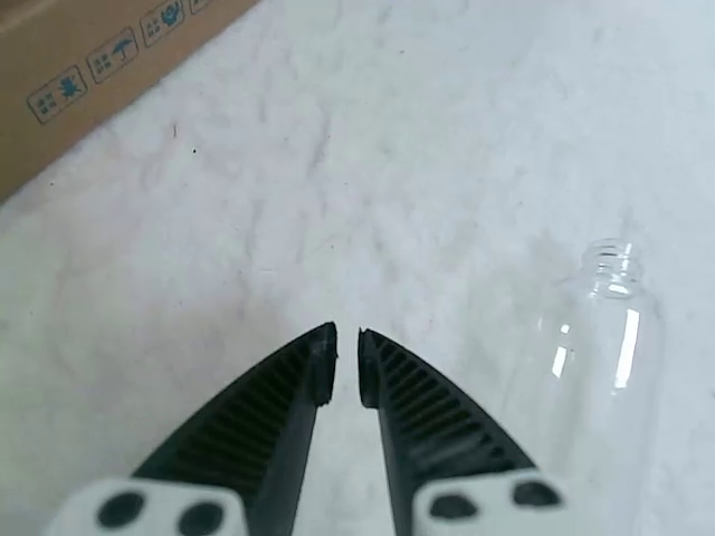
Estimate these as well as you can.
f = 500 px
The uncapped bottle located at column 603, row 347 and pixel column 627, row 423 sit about 3.0 cm from each other.
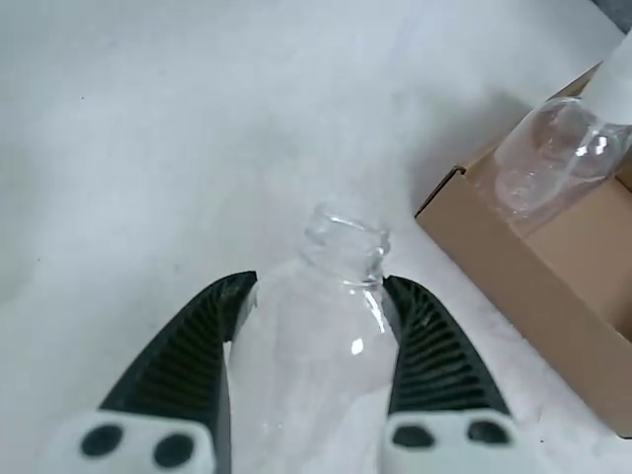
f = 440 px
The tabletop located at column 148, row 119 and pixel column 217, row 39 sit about 9.4 cm from each other.
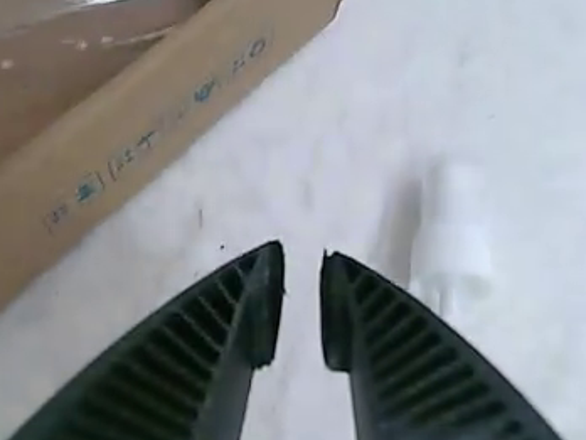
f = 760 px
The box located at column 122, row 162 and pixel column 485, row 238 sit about 12.3 cm from each other.
